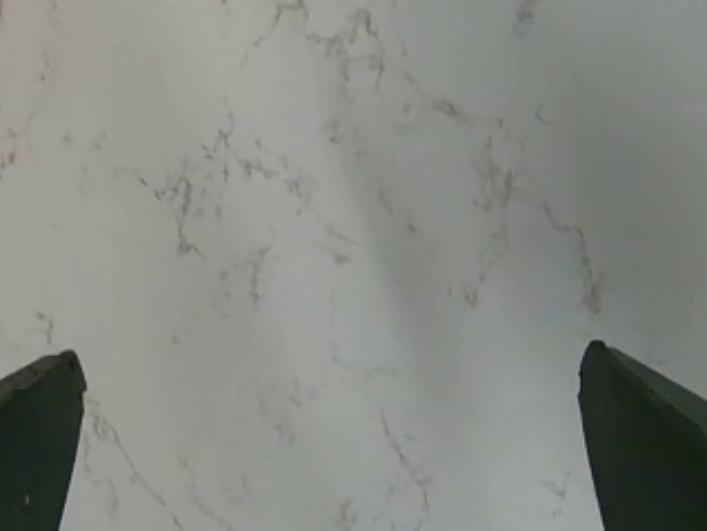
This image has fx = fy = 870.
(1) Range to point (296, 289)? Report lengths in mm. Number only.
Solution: 253
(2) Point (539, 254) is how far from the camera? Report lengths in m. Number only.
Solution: 0.218
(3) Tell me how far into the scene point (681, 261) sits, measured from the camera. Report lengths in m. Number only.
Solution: 0.203
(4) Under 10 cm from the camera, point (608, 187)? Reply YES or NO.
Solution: NO
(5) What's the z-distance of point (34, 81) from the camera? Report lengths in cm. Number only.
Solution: 29.2
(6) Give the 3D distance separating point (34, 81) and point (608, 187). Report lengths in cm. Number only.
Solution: 19.3
